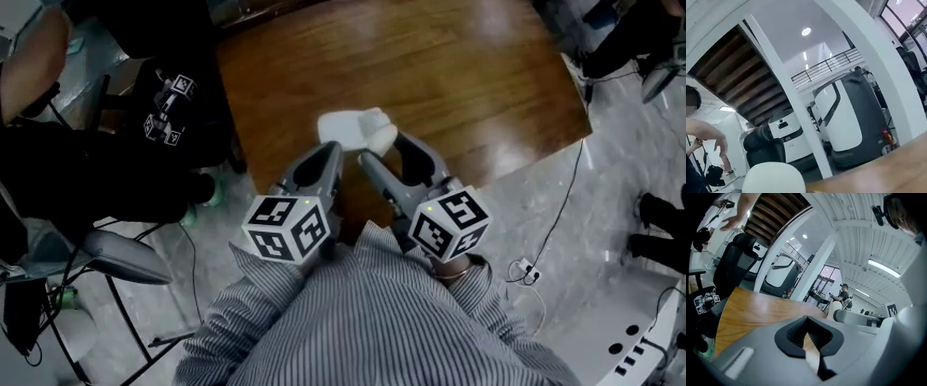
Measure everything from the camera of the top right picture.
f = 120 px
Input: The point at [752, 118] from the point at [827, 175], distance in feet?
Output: The direct distance between the point at [752, 118] and the point at [827, 175] works out to 8.0 feet.
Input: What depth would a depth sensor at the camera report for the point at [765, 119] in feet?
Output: In camera coordinates, the point at [765, 119] has a depth of 9.6 feet.
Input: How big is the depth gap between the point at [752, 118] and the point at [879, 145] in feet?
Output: Along the optical axis, the point at [752, 118] is offset behind the point at [879, 145] by 5.4 feet.
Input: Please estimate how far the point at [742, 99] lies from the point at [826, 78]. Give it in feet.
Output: The actual distance between the point at [742, 99] and the point at [826, 78] is close to 15.5 feet.
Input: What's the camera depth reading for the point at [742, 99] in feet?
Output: The point at [742, 99] sits 7.8 feet from the camera.
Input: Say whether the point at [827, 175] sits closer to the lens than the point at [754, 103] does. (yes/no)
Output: Yes
